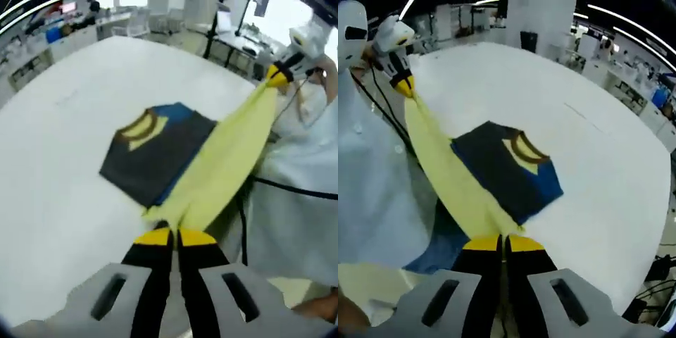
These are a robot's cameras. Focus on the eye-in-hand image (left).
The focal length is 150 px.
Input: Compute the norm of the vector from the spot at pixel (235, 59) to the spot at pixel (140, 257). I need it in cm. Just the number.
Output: 344.0
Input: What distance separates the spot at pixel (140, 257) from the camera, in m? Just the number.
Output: 0.075
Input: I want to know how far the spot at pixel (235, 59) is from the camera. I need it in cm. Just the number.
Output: 223.7
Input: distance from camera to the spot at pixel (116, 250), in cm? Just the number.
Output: 26.9
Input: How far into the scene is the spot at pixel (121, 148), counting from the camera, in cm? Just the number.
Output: 37.4
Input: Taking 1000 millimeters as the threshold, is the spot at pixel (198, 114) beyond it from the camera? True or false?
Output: False.
